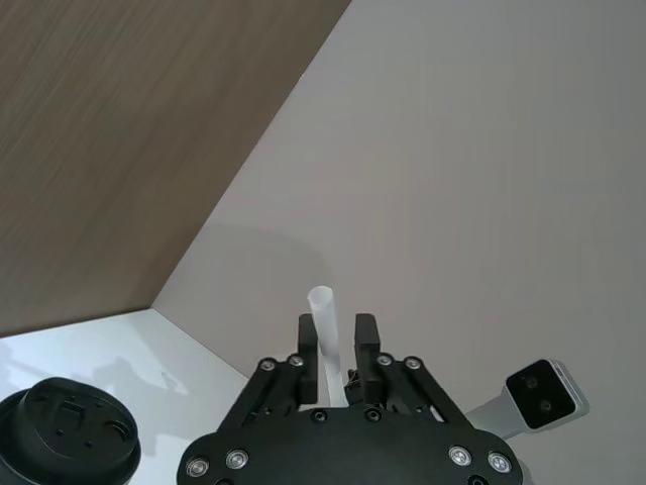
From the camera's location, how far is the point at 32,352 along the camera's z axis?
1.463 ft

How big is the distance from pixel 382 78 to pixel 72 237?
55.1 cm

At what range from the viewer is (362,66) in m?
0.710

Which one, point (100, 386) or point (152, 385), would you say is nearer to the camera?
point (100, 386)

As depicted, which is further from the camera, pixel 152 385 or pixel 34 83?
pixel 152 385

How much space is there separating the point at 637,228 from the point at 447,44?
446mm

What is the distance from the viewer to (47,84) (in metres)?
0.306

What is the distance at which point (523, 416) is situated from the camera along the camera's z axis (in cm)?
30.7

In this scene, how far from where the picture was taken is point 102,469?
0.229 m

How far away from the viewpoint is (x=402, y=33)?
0.700 metres

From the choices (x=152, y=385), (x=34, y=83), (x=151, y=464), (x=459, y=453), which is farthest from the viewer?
(x=152, y=385)

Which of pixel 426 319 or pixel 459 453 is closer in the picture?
pixel 459 453

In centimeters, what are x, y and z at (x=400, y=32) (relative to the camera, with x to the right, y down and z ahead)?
(13.9, -37.6, 70.1)

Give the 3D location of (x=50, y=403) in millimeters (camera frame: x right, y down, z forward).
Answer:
(-166, 97, 240)

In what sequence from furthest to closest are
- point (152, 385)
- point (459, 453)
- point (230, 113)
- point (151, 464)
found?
1. point (230, 113)
2. point (152, 385)
3. point (151, 464)
4. point (459, 453)

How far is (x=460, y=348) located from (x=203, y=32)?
61.9 cm

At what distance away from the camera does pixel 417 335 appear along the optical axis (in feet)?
2.324

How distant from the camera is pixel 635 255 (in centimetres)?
65.7

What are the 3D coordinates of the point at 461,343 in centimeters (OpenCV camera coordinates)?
(24.6, 17.4, 69.9)

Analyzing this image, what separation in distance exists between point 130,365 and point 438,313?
498 mm

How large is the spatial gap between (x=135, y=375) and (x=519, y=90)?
0.750 metres

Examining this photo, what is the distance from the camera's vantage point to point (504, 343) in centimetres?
68.9

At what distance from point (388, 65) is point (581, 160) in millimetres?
369
